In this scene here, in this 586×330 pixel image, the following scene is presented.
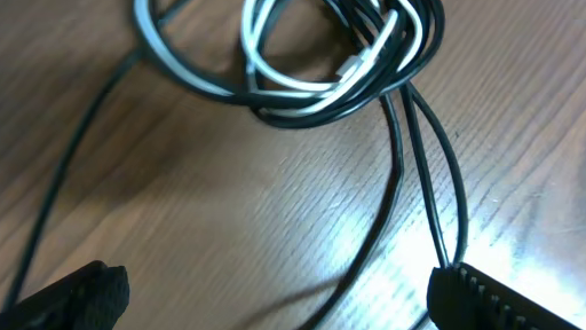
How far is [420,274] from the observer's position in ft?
0.714

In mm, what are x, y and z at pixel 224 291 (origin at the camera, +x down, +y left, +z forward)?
(69, 38, 205)

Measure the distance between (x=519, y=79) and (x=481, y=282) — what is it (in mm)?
181

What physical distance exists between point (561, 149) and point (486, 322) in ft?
0.631

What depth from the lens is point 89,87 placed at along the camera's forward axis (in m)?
0.191

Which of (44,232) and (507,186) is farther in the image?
(507,186)

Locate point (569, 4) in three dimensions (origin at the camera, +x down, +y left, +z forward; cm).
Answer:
(-9.5, -16.4, 22.1)

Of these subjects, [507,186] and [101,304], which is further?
[507,186]

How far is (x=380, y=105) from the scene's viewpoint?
21.0 cm

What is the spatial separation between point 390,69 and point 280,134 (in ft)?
0.233

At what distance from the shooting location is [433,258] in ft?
0.716

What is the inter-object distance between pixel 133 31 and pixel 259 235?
0.129 metres

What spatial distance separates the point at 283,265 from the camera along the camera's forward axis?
208 mm

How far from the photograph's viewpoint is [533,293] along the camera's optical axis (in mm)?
226

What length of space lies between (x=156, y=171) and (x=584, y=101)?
0.252 meters

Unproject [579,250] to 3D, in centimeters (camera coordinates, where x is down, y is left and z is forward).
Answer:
(5.1, -17.2, 22.9)

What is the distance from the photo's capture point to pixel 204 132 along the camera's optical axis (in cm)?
20.0

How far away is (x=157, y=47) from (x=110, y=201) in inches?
3.37

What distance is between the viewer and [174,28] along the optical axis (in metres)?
0.195

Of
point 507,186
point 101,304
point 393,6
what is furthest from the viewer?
point 507,186

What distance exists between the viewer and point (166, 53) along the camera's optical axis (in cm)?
19.4

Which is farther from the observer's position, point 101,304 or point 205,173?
point 205,173

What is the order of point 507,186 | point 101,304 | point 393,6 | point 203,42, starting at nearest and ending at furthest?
point 101,304, point 393,6, point 203,42, point 507,186
